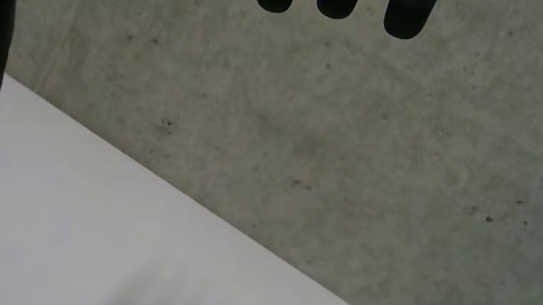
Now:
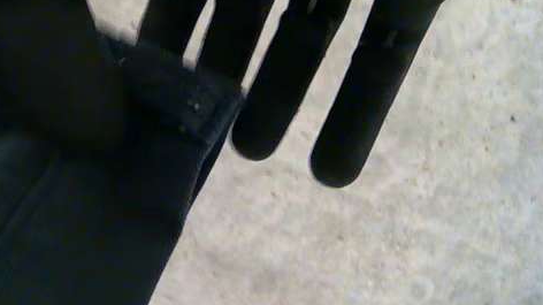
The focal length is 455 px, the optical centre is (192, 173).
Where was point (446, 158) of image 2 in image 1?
[513, 49]
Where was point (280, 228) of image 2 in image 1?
[328, 99]
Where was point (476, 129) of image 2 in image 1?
out of view
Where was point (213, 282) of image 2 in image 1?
[259, 141]
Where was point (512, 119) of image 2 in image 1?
out of view
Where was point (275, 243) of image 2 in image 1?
[322, 113]
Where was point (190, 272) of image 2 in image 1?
[240, 129]
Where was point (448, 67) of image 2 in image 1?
out of view
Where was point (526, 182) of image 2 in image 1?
out of view
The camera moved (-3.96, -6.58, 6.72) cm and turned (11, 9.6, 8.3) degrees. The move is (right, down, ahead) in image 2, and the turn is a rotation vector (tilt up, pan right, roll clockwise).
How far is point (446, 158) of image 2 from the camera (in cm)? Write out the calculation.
Same point in image 1: (513, 49)
Lens distortion: small
Corrected for the turn = (513, 49) rotated by (-11, -9.6, -8.3) degrees = (389, 112)
Parallax in x = 389 - 446 = -57 px
Pixels from centre = 389 - 192 = 197 px
Depth = (focal length * move right - pixels from centre * move ahead) / parallax = (455 * (-3.96) - 197 * 6.72) / (-57) = (-1801.8 - 1323.84) / (-57) = -3125.64 / (-57) = 54.8 cm
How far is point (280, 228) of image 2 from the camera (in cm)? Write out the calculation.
Same point in image 1: (328, 99)
Lens distortion: small
Corrected for the turn = (328, 99) rotated by (-11, -9.6, -8.3) degrees = (242, 175)
Parallax in y = 175 - 228 = -53 px
Pixels from centre = 175 - 173 = 2 px
Depth = (focal length * move down - pixels from centre * move ahead) / parallax = (455 * (-6.58) - 2 * 6.72) / (-53) = (-2993.9 - 13.44) / (-53) = -3007.34 / (-53) = 56.7 cm
